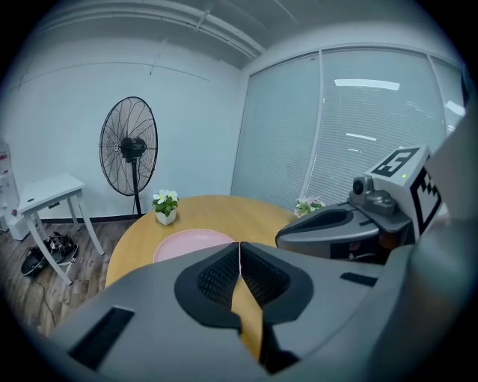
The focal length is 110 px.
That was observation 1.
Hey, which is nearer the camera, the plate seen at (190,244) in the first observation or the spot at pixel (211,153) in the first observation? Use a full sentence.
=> Weighing the plate seen at (190,244) in the first observation against the spot at pixel (211,153) in the first observation for camera distance, the nearer is the plate seen at (190,244) in the first observation.
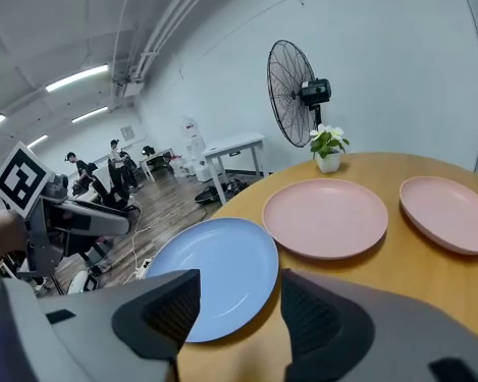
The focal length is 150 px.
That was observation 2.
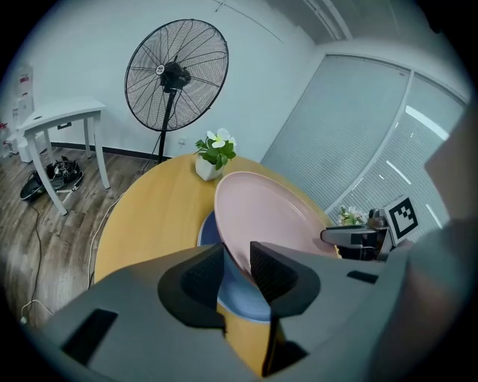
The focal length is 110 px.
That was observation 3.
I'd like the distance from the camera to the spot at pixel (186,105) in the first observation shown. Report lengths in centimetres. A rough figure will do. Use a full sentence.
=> Seen from the camera, the spot at pixel (186,105) in the first observation shown lies at a depth of 118 cm.
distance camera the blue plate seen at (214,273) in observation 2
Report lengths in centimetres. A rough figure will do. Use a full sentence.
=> The blue plate seen at (214,273) in observation 2 lies at roughly 25 cm from the camera.
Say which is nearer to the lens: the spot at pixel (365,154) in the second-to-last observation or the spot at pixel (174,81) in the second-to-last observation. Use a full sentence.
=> Depth-wise, of the spot at pixel (365,154) in the second-to-last observation and the spot at pixel (174,81) in the second-to-last observation, the nearer is the spot at pixel (365,154) in the second-to-last observation.
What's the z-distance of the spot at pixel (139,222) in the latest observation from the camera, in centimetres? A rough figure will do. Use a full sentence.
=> The distance between the camera and the spot at pixel (139,222) in the latest observation comes out to 16 cm.
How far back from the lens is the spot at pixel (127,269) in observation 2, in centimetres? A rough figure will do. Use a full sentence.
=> In camera coordinates, the spot at pixel (127,269) in observation 2 has a depth of 135 cm.
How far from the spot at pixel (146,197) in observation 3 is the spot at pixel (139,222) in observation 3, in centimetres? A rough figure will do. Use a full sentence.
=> A string stretched from the spot at pixel (139,222) in observation 3 to the spot at pixel (146,197) in observation 3 would measure 6 cm.
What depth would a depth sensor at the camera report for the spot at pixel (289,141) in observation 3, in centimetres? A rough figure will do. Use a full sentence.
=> From where the picture was taken, the spot at pixel (289,141) in observation 3 is about 124 cm away.
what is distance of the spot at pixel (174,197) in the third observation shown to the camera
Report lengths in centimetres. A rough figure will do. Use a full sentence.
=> The range from the camera to the spot at pixel (174,197) in the third observation shown is 24 cm.
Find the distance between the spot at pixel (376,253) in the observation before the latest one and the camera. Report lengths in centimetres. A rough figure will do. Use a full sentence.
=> The distance from the camera to the spot at pixel (376,253) in the observation before the latest one is 19 cm.
